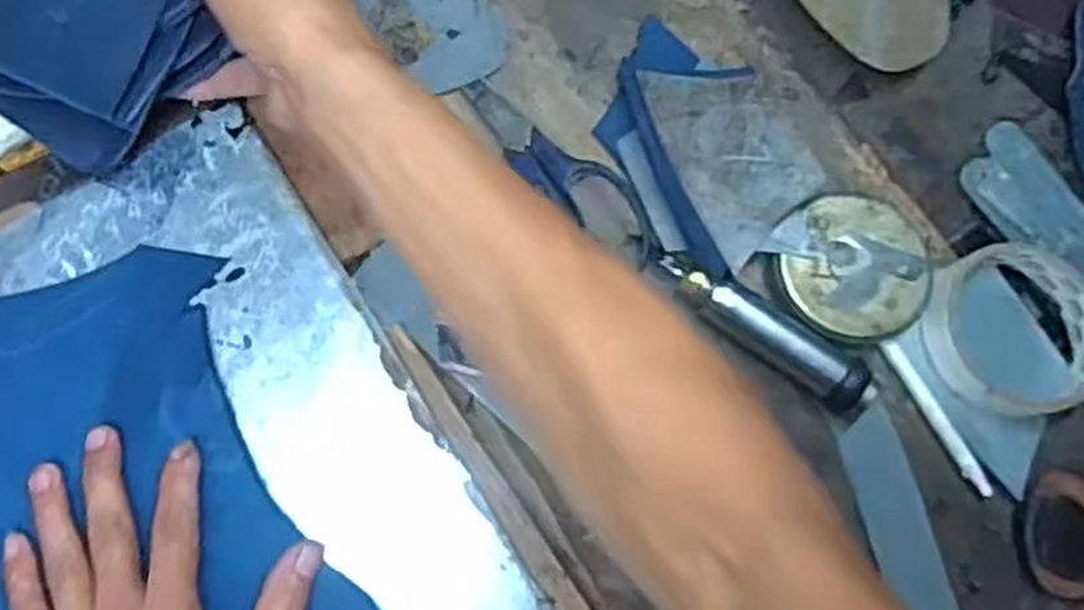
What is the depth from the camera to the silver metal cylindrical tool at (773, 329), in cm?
48.5
